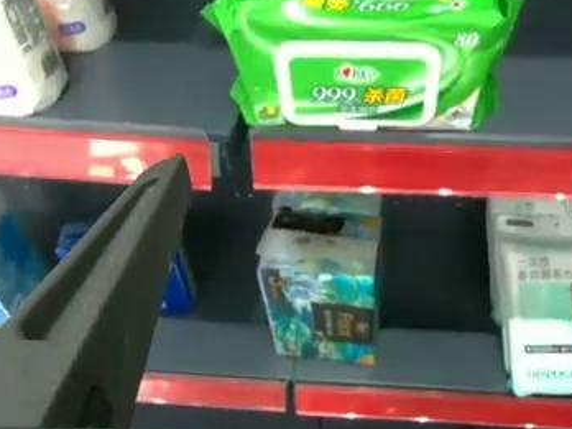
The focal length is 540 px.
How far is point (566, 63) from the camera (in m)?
0.509
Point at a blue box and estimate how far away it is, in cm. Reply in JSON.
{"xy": [179, 299], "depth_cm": 75.4}
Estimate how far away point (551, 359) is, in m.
0.676
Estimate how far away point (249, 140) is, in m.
0.438
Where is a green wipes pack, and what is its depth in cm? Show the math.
Position in the image: (365, 53)
Opposite edges: (234, 55), (502, 52)
Size in the image = √((502 − 234)² + (55 − 52)²) = 268 px
Real size ≈ 18.7 cm
Depth = focal length × real size ÷ size in the image = 540 × 18.7 ÷ 268 = 37.7 cm
